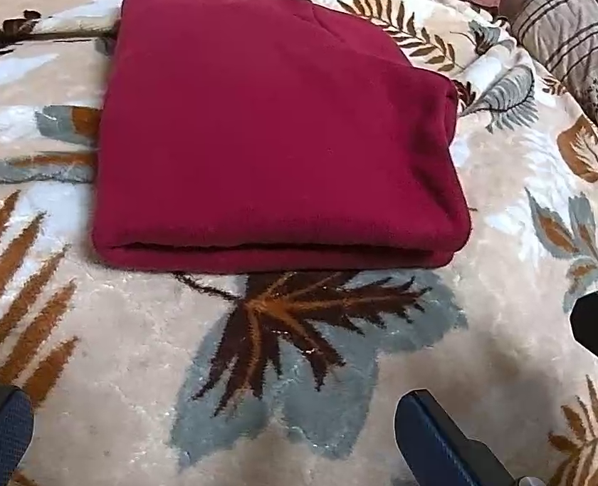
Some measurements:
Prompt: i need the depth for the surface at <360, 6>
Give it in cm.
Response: 45.6 cm

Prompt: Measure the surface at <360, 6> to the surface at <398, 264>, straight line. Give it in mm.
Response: 369 mm

